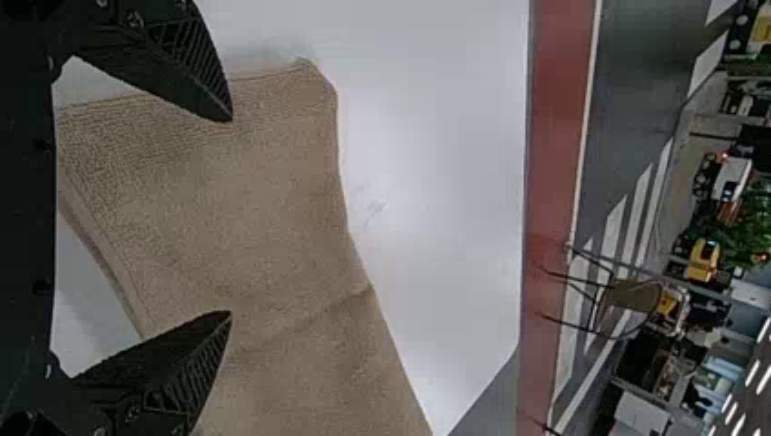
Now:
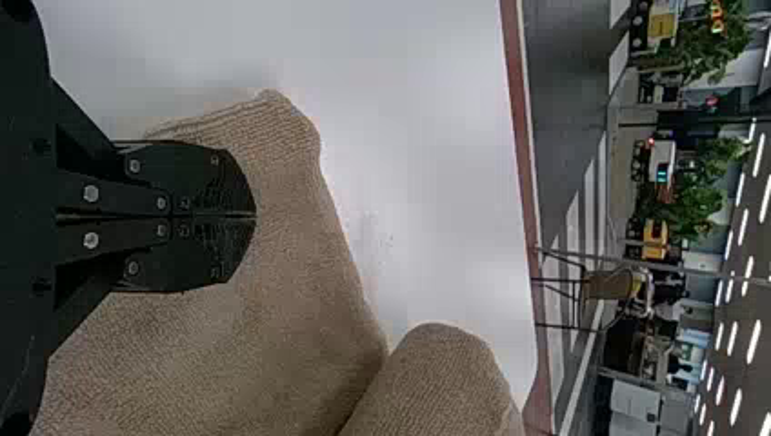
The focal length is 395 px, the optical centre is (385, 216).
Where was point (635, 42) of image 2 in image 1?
[733, 44]
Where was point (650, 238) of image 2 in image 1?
[697, 259]
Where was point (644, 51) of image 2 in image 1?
[741, 56]
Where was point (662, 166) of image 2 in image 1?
[730, 185]
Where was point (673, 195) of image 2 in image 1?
[737, 218]
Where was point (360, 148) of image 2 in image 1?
[365, 127]
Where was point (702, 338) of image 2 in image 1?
[733, 372]
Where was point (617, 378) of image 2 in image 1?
[628, 390]
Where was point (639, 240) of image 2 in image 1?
[685, 258]
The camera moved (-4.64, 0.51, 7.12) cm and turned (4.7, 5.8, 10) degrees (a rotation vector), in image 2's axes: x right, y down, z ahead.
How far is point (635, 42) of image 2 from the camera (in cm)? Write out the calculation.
Match in image 1: (733, 44)
Lens distortion: small
Corrected for the turn = (733, 44) rotated by (-4.7, -5.8, -10) degrees = (630, 44)
Disparity in x = 630 - 635 = -5 px, too small to triangulate
Depth by eye ≈ 727.6 cm
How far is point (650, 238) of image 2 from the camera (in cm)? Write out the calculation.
Match in image 1: (697, 259)
Lens distortion: small
Corrected for the turn = (697, 259) rotated by (-4.7, -5.8, -10) degrees = (644, 239)
Disparity in x = 644 - 650 = -6 px, too small to triangulate
Depth by eye ≈ 822.1 cm
